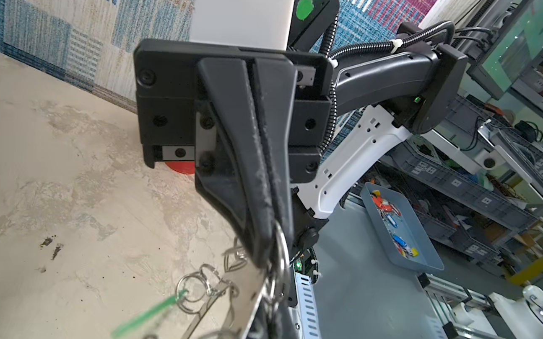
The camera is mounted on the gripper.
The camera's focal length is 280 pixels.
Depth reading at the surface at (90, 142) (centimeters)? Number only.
53.9
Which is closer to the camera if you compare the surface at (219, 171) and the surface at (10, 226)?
surface at (219, 171)
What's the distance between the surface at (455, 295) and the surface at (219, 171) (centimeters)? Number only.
91.9
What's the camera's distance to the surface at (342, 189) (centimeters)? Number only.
46.5
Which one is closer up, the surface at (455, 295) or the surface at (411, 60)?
surface at (411, 60)
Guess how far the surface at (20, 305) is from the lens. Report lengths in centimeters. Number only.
32.6
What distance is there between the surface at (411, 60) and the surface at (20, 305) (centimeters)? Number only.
52.7
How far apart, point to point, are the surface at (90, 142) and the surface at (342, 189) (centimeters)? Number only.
47.9
